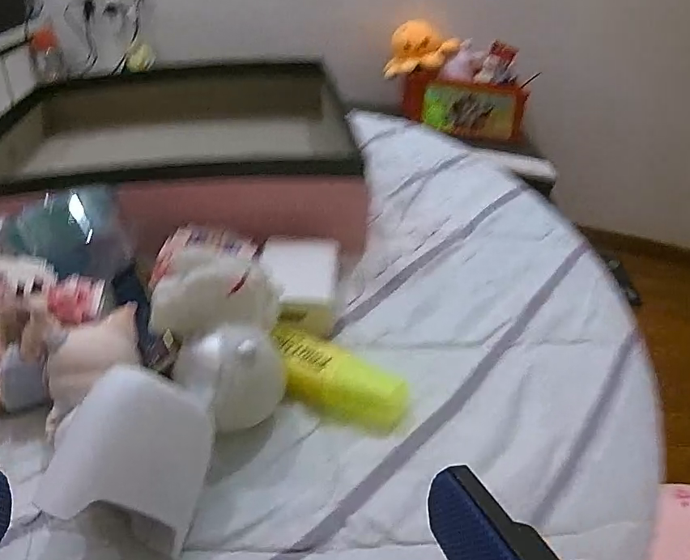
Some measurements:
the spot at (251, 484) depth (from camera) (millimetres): 172
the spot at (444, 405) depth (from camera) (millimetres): 211
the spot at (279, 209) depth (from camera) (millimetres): 275
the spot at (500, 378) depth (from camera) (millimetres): 227
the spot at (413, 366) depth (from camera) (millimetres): 228
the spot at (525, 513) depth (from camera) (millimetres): 170
